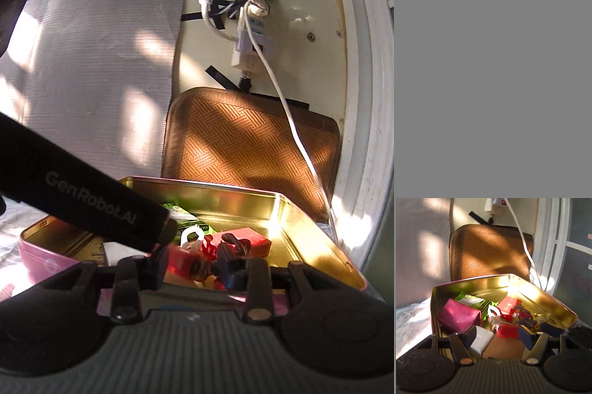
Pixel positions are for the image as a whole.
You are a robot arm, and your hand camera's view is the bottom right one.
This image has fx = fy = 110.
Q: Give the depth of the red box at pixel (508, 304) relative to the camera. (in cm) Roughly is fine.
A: About 33 cm
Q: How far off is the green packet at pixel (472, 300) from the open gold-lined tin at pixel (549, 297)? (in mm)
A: About 232 mm
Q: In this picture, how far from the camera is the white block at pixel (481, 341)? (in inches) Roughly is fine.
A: About 8 in
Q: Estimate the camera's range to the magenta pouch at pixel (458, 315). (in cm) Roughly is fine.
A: About 25 cm
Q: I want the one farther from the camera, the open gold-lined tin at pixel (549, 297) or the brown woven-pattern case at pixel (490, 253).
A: The brown woven-pattern case
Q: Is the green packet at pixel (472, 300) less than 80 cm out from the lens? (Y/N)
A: Y
